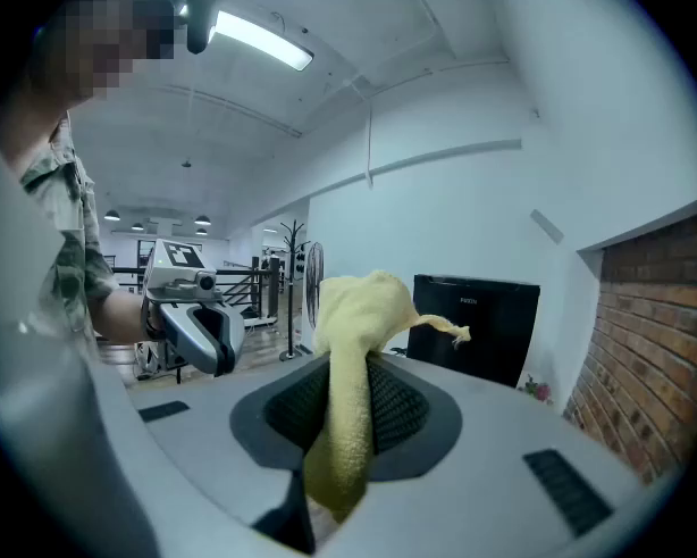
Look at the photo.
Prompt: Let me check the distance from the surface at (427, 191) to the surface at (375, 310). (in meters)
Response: 1.38

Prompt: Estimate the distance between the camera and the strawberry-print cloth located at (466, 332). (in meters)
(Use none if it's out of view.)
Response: none

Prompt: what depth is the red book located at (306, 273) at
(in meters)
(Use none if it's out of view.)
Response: none

